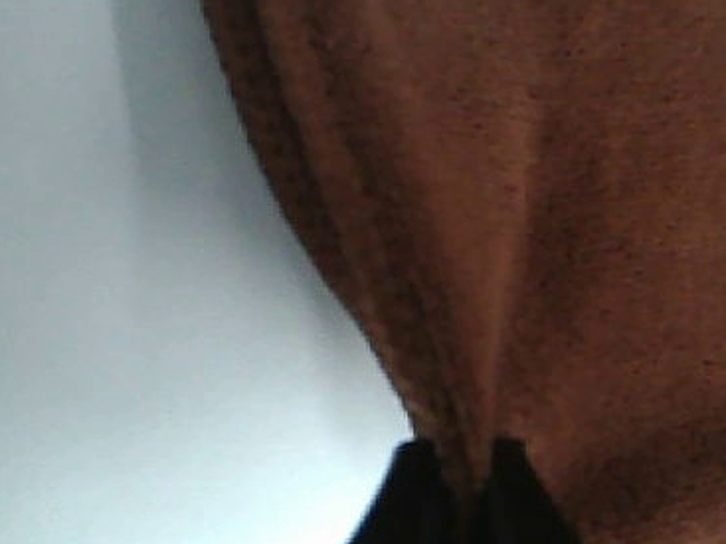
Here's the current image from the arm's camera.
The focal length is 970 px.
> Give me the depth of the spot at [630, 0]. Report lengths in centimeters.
It's roughly 14.2 cm from the lens.
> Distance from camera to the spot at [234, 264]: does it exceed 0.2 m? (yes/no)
no
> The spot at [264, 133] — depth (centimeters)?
About 13.1 cm from the camera.
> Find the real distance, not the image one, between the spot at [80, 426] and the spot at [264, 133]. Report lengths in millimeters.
Around 49 mm, point to point.
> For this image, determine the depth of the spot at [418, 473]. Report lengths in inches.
The depth is 4.2 in.
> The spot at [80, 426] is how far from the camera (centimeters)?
Approximately 14.2 cm.
